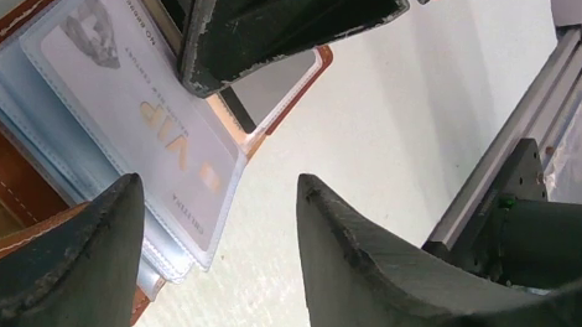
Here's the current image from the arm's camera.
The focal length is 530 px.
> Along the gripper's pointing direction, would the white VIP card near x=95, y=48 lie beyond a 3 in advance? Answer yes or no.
no
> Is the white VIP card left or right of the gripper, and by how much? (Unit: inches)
left: 1.5 in
